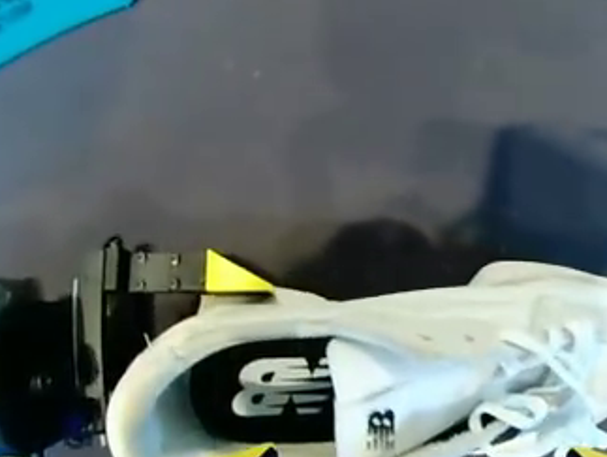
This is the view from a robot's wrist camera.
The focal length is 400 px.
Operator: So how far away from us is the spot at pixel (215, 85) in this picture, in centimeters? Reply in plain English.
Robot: Looking through the camera, the spot at pixel (215, 85) is about 25.3 cm away.
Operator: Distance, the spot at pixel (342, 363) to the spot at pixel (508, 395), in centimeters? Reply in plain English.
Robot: Between the spot at pixel (342, 363) and the spot at pixel (508, 395), the distance is 6.9 cm.
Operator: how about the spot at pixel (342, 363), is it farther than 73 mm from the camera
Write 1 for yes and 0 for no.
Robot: 1
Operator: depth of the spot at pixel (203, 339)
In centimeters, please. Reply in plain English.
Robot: The spot at pixel (203, 339) has a depth from the camera of 14.0 cm.
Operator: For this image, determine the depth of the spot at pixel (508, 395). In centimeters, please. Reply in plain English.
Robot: In this image, the depth of the spot at pixel (508, 395) is roughly 13.0 cm.
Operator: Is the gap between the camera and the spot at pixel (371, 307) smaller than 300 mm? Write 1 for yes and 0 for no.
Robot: 1
